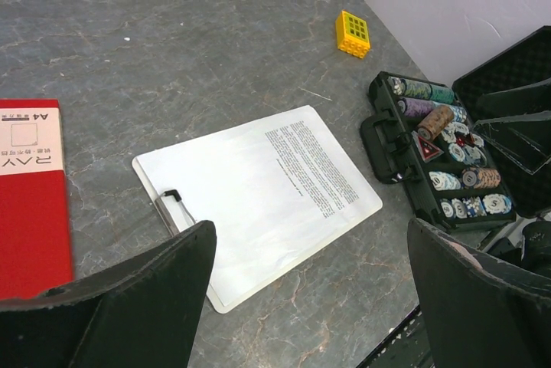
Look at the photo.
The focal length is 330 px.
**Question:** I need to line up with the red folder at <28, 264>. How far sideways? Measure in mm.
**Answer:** Left: 254 mm.

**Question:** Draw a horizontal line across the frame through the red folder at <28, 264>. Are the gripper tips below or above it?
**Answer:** Above.

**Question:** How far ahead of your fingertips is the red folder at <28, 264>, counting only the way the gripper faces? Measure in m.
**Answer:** About 0.053 m.

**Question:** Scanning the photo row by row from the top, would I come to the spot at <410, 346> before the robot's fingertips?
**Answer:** No.

